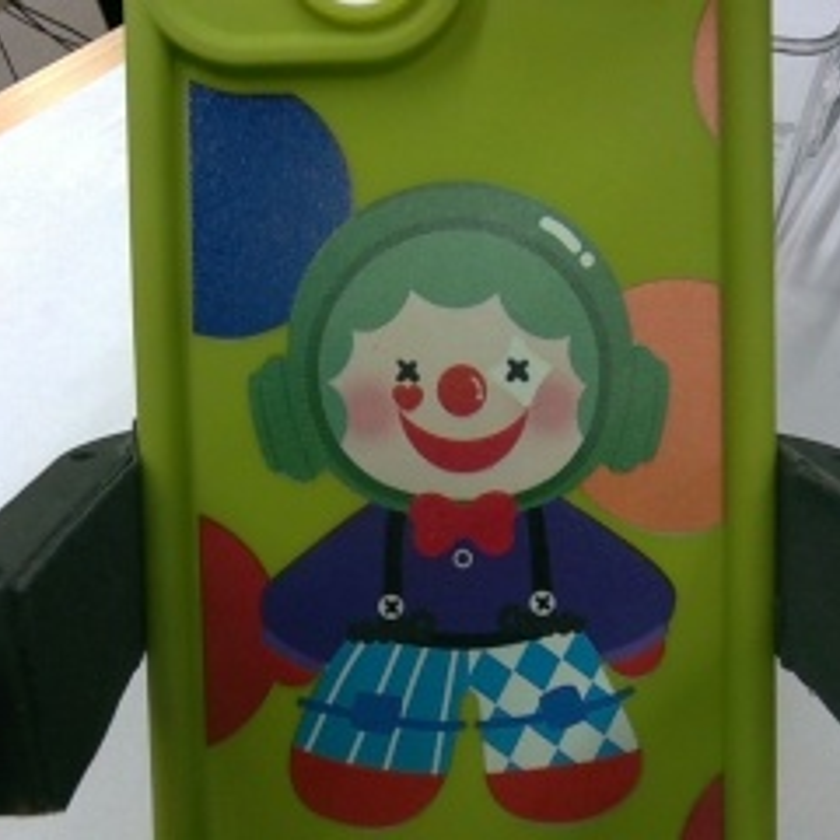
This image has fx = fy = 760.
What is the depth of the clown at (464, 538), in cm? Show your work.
True size ≈ 6.0 cm
Opposite edges: (453, 187), (471, 732)
Apparent size = √((471 - 453)² + (732 - 187)²) = 545 px
Depth = focal length · true size / apparent size = 760 · 6.0 / 545 = 8.4 cm
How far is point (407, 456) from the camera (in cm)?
8.3
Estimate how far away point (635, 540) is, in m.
0.084
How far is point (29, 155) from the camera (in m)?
0.366
